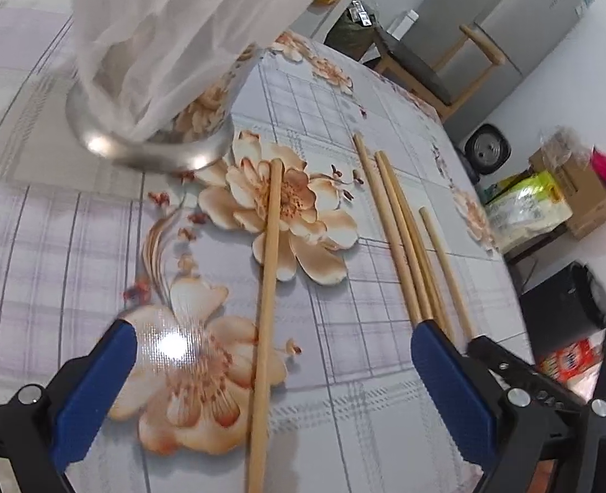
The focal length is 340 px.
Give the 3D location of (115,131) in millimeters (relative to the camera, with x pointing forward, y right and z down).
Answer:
(133, -85, -53)

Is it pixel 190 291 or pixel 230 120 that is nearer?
pixel 190 291

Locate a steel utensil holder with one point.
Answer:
(159, 139)

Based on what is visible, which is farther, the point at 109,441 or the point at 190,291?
the point at 190,291

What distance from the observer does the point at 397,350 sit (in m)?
0.212

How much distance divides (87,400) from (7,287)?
8.3 centimetres

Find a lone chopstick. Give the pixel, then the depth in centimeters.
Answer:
(267,302), 17.3 centimeters

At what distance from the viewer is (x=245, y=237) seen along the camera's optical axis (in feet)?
0.629

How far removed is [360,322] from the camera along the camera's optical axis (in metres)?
0.207

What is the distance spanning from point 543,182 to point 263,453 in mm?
1738

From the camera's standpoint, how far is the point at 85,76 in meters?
0.119

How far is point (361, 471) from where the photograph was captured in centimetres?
15.2

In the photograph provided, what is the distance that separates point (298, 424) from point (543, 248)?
1994 millimetres

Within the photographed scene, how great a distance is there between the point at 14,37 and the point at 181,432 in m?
0.304

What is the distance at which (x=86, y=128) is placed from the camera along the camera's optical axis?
0.157 metres

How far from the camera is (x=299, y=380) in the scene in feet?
0.538

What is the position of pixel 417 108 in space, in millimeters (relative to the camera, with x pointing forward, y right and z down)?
(525, 200, -231)

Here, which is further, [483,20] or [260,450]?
[483,20]

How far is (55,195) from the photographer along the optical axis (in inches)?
5.37
